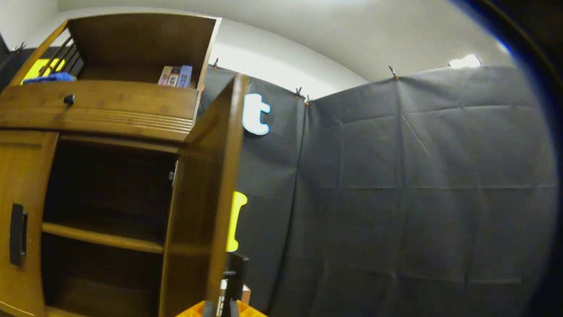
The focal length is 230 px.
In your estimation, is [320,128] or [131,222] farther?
[320,128]

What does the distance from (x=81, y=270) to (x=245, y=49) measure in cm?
189.1

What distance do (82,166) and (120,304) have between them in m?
0.57

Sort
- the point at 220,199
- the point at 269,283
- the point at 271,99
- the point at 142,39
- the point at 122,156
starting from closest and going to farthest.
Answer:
the point at 220,199
the point at 122,156
the point at 142,39
the point at 269,283
the point at 271,99

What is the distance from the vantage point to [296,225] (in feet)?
3.52

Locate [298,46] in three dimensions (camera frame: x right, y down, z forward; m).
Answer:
(0.244, -1.272, 2.048)

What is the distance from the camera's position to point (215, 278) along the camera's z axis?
127mm

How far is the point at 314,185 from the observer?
1101mm

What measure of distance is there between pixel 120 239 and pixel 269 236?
2.591ft

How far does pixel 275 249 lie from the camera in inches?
40.97

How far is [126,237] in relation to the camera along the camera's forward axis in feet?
1.18

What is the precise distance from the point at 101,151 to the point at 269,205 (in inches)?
31.60

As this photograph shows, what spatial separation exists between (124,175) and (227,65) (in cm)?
103.5

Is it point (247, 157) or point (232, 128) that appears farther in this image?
point (247, 157)

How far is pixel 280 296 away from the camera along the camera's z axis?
943 millimetres

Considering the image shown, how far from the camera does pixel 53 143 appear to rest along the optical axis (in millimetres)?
287

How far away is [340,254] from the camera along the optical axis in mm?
844

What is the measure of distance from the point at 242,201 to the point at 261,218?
141 millimetres

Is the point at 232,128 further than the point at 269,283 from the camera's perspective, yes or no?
No

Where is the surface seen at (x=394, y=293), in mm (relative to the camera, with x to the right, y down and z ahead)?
(448, 491, 608)

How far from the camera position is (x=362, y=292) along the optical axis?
694mm

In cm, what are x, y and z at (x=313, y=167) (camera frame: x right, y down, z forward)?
(16.2, 4.7, 115.4)

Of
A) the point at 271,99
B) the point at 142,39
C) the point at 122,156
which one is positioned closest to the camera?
the point at 122,156
